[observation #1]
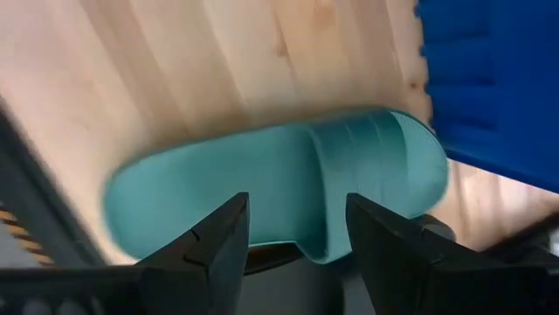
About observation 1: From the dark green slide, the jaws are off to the left as seen in the photo.
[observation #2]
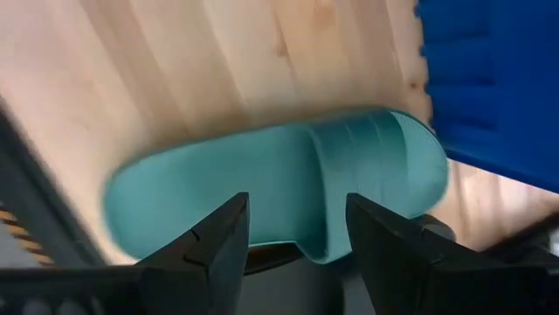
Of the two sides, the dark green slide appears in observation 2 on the right.
